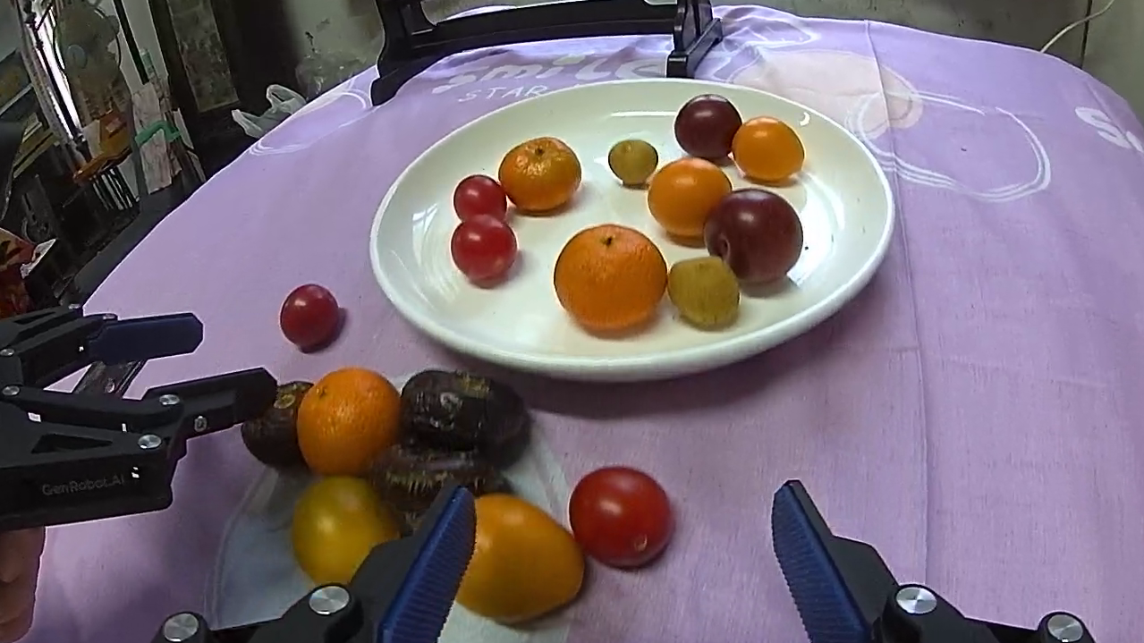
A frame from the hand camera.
Suppose the image is cut in two down the middle and only the right piece is saved. Is the mandarin @ [348, 418] in the saved piece? Return JSON. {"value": "no"}
Which side should I shove the purple cloth @ [1026, 368] from, right or left, so it slides out of the frame across the closer side edge? Return JSON. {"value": "left"}
Suppose the frame were flipped horizontally; would the mandarin @ [348, 418] then be rightward of the red tomato @ [621, 515]? Return JSON. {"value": "yes"}
